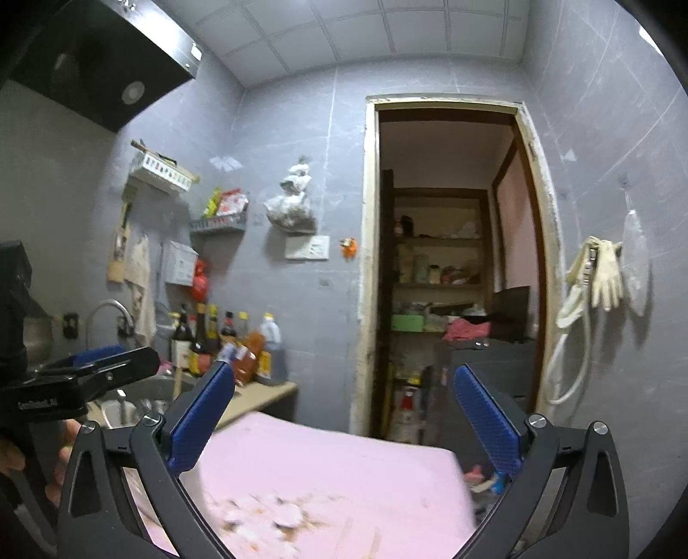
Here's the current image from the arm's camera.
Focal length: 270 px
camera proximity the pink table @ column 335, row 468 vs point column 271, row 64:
the pink table @ column 335, row 468
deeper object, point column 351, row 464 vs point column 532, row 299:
point column 532, row 299
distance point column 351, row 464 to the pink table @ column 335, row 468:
0.033 meters
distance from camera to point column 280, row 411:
0.901 meters
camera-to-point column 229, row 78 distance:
1.022 meters
